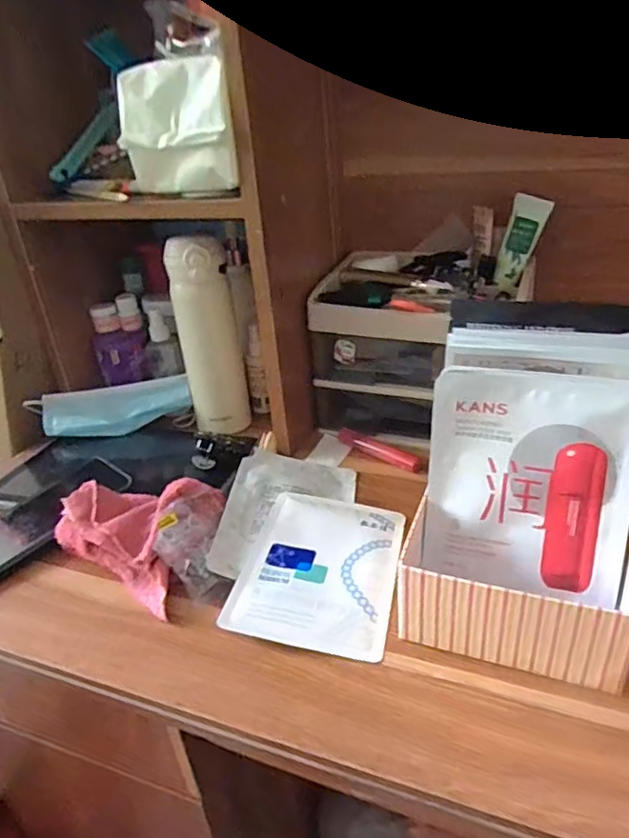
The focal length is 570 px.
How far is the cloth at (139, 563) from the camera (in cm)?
48.7
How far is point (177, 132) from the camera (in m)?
0.470
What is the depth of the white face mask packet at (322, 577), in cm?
45.7
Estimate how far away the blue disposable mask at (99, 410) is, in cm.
67.3
